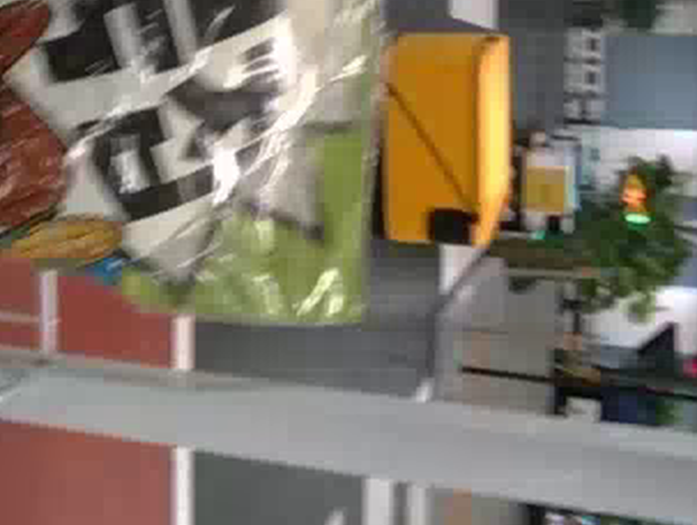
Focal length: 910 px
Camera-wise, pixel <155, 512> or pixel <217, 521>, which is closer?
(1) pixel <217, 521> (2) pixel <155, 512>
2
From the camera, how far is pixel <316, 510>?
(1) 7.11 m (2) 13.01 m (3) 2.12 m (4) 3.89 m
4
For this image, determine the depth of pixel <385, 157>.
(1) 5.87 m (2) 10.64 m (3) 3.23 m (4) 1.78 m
3
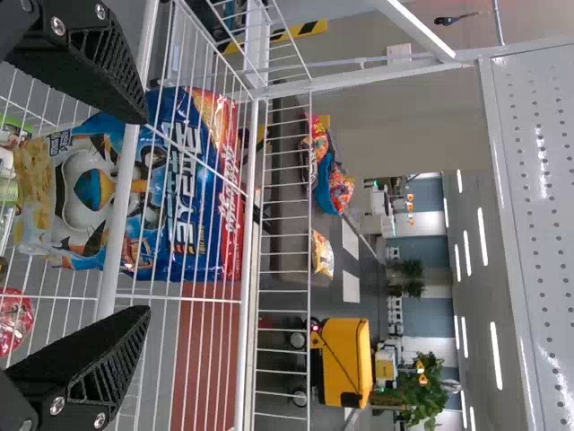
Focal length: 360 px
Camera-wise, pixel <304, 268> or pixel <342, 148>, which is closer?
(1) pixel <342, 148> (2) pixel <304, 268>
2
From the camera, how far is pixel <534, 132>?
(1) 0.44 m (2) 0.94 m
1
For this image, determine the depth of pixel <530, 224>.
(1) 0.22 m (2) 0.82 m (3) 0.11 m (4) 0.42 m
4
